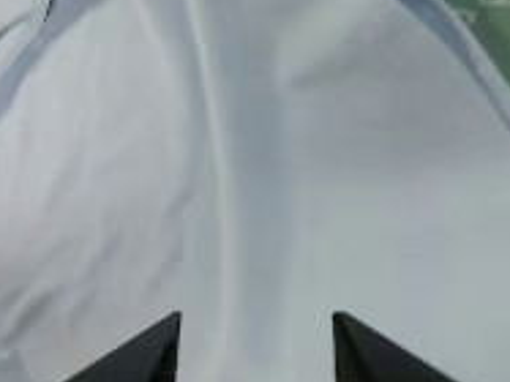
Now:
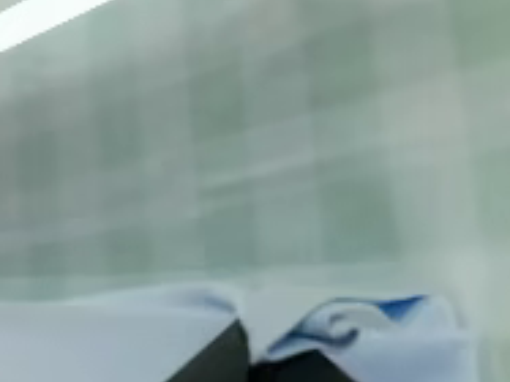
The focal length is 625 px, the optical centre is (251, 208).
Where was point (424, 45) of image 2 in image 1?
out of view
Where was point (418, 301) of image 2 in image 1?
out of view
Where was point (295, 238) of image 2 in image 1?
out of view
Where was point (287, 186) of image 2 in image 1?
out of view
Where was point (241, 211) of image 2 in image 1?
out of view
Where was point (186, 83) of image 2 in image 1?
out of view
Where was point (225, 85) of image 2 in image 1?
out of view
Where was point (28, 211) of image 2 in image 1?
out of view
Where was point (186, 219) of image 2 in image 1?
out of view
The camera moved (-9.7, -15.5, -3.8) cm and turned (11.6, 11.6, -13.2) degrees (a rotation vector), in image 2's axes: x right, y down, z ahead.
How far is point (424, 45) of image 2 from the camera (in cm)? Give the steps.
Same point in image 1: out of view, so can't triangulate
Depth ≈ 30.8 cm
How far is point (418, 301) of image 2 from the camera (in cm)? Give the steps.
Same point in image 1: out of view, so can't triangulate
Depth ≈ 30.5 cm
